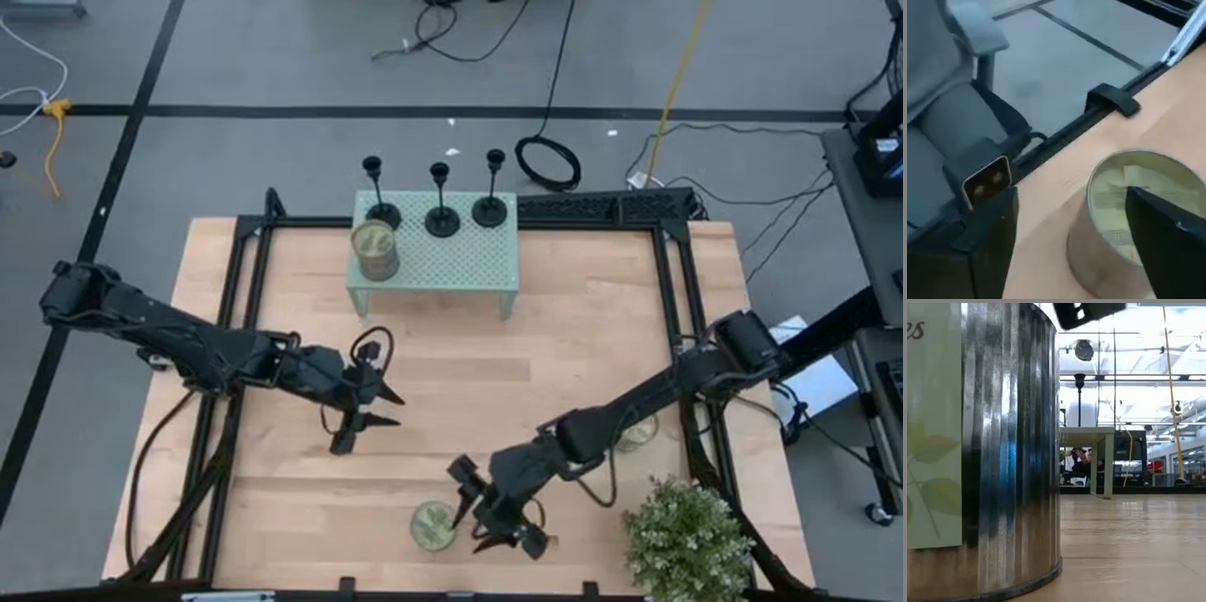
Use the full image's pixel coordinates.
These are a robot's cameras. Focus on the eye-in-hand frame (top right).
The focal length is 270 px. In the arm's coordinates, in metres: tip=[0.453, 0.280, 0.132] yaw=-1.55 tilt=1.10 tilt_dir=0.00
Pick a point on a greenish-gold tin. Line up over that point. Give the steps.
Greenish-gold tin: pixel (1111, 218)
Spot straight below the gripper: (1052, 286)
Error right in the image ≈ 0.027 m
Error up in the image ≈ 0.011 m
Image right, in the arm's axes = (cos(yaw), sin(yaw)) = (cos(-1.55), sin(-1.55)) = (0.021, -1.000)
Image up, in the arm's axes = (-sin(yaw), cos(yaw)) = (1.000, 0.021)
Move = error right × image right + error up × image up = 0.027 × (0.021, -1.000) + 0.011 × (1.000, 0.021) = (0.012, -0.027) m
Target = tip + move = (0.453, 0.280) + (0.012, -0.027) = (0.465, 0.253) m
Length of the move = √(0.012² + (-0.027)²) = 0.030 m
Lined up to begin with (within 0.02 m)? 0.030 ≥ 0.02, so no
